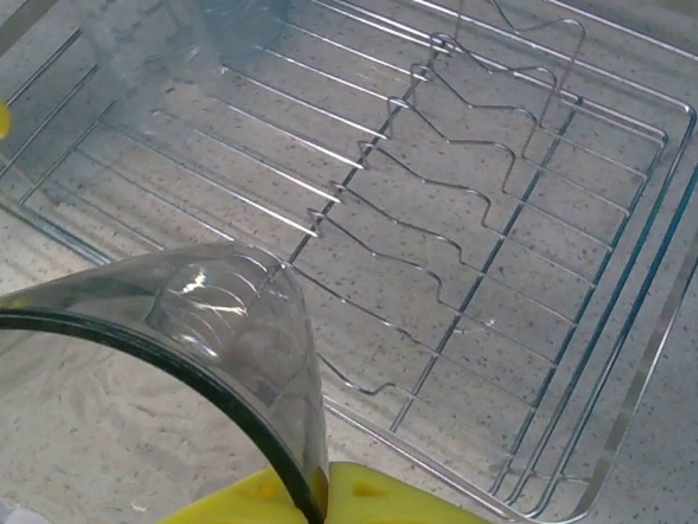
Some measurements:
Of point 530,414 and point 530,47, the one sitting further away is point 530,47.
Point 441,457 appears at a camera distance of 32.5 cm.
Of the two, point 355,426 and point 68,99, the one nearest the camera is point 355,426.
